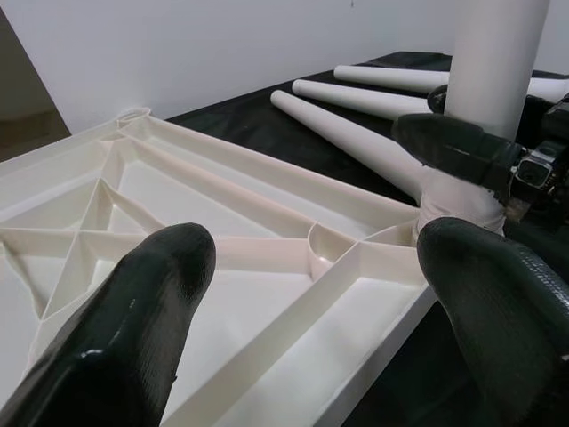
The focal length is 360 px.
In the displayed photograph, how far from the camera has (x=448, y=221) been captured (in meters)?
0.095

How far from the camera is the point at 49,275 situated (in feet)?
0.884

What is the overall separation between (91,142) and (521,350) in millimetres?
478

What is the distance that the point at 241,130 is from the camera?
0.474m

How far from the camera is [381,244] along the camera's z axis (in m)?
0.208

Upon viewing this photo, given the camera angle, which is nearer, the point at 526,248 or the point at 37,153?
the point at 526,248

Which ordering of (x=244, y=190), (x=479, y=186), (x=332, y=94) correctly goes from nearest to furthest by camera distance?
(x=479, y=186)
(x=244, y=190)
(x=332, y=94)

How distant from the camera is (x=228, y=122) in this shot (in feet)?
1.645

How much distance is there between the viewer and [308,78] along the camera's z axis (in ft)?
2.031

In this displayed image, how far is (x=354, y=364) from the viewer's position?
6.50 inches

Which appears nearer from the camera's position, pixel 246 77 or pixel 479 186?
pixel 479 186

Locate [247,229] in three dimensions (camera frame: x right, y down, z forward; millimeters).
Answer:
(-32, 13, 284)

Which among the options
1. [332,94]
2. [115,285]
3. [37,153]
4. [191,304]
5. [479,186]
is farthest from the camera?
[332,94]

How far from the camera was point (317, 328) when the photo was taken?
0.187 m

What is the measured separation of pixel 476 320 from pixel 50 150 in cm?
46.6

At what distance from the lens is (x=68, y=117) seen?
0.458 meters

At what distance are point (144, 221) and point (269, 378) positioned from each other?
0.199 metres

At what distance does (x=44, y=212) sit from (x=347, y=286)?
1.012ft

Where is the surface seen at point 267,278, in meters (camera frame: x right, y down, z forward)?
(-0.013, 0.043, 0.234)

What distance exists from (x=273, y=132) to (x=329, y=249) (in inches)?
10.06

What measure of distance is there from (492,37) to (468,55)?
1.3 cm

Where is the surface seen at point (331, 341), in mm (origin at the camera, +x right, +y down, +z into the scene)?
(21, 64, 178)

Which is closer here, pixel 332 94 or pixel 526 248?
pixel 526 248
